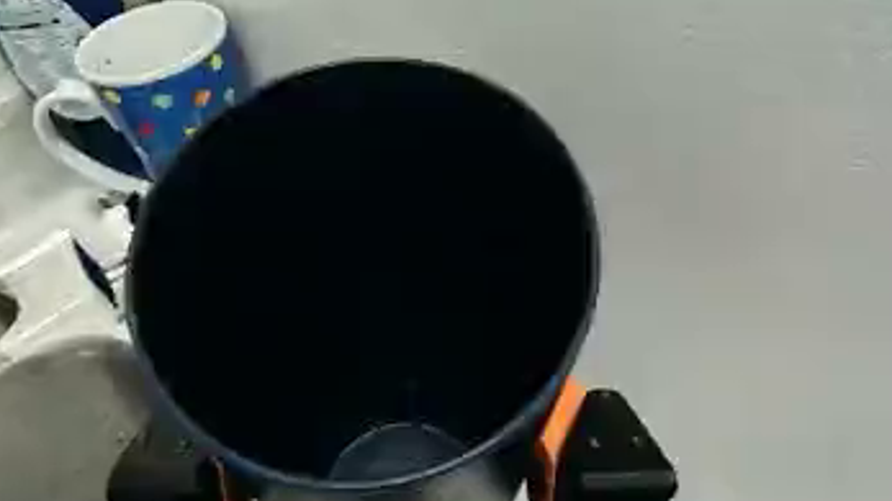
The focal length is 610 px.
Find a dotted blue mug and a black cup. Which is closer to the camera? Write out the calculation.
Dotted blue mug: at (163, 65), depth ≈ 34.9 cm
Black cup: at (368, 245), depth ≈ 15.4 cm
Compare the depths: 15.4 < 34.9
Closer to the camera: black cup
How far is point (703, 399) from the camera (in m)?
0.24
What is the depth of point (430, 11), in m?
0.24
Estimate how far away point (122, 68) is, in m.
0.35
